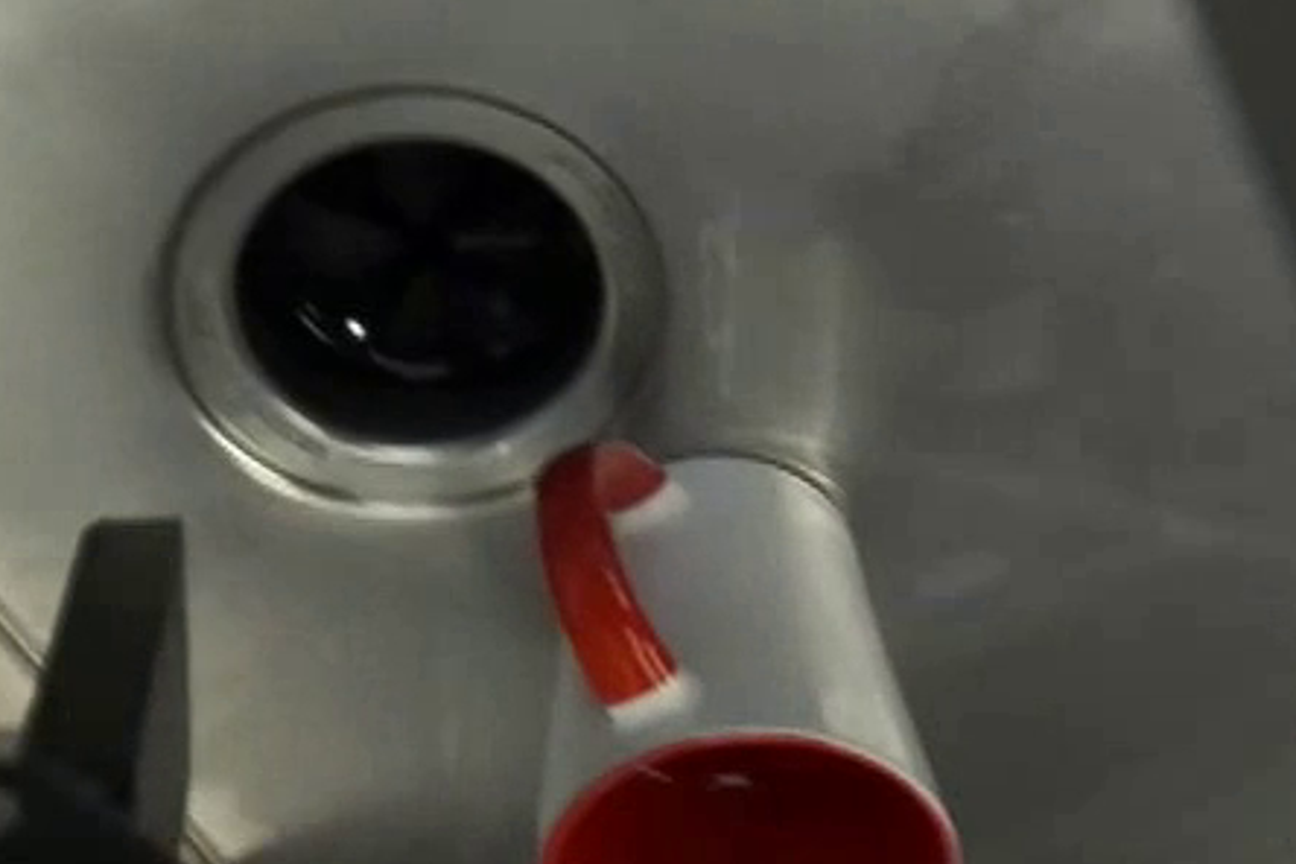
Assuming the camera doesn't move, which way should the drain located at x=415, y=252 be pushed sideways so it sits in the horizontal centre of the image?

right

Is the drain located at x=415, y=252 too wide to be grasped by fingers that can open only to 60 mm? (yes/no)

Yes

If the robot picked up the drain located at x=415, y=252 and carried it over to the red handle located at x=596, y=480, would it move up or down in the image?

down

